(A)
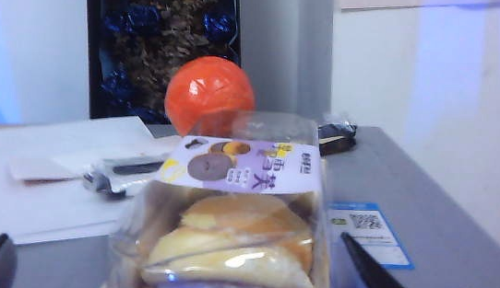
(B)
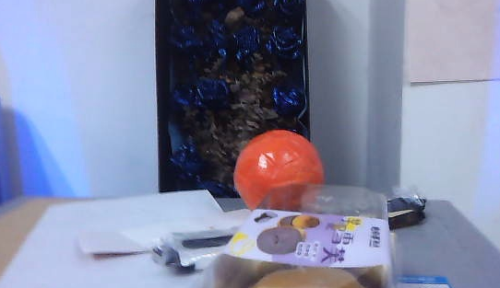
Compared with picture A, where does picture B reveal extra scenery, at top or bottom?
top

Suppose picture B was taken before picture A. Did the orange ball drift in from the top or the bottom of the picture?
the bottom

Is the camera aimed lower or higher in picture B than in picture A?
higher

